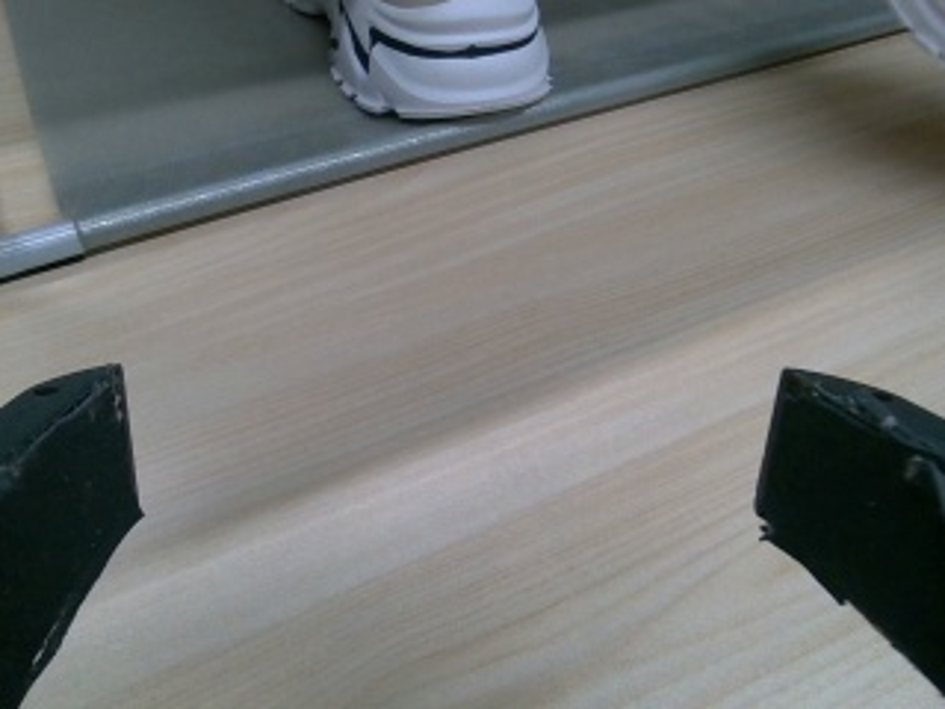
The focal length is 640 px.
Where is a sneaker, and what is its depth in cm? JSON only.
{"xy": [432, 57], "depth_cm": 22.3}
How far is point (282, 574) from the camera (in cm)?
15.0
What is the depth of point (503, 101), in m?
0.232
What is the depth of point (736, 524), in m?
0.164
